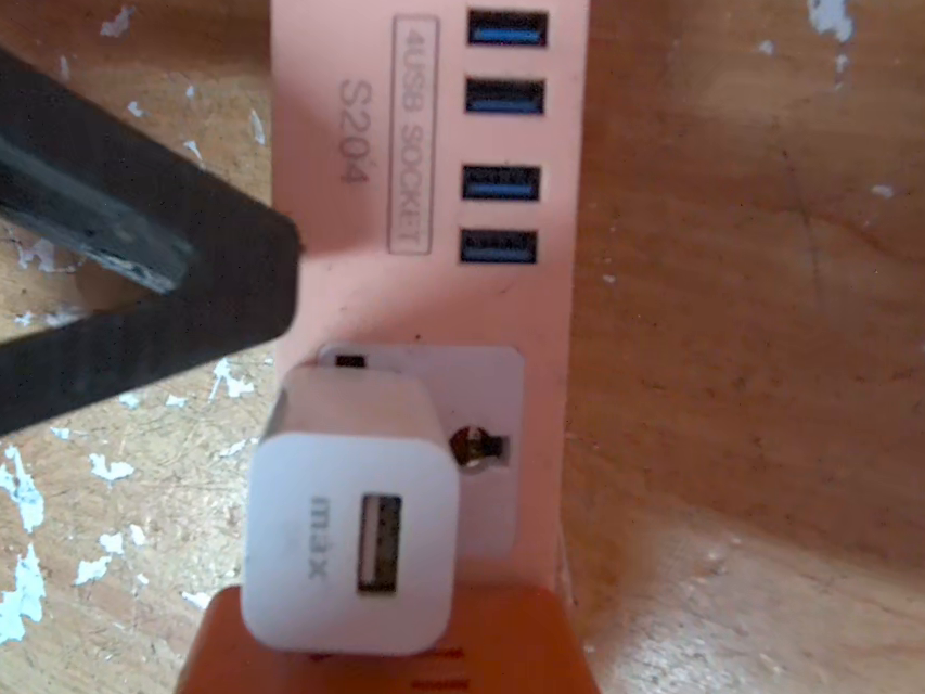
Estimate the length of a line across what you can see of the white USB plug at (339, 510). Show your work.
Real size ≈ 2.5 cm
Edge pixels: (249, 505), (458, 518)
Size in pixels = √((458 - 249)² + (518 - 505)²) = 209 px
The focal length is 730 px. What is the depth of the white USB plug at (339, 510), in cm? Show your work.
Distance from the camera = focal length × real size / size in pixels = 730 × 2.5 / 209 = 8.7 cm
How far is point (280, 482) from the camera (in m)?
0.09
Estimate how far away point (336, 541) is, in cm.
8.8
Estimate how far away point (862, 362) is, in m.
0.13
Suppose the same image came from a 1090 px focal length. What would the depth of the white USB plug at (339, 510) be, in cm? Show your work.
Distance from the camera = focal length × real size / size in pixels = 1090 × 2.5 / 209 = 13.0 cm
